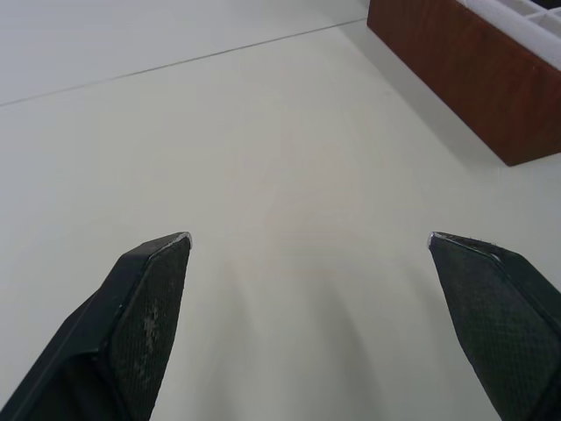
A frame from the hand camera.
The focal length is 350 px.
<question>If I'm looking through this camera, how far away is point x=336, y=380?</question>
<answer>12.5 centimeters</answer>
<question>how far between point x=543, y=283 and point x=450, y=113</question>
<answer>17.2 centimeters</answer>
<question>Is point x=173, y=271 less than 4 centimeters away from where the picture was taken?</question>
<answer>no</answer>
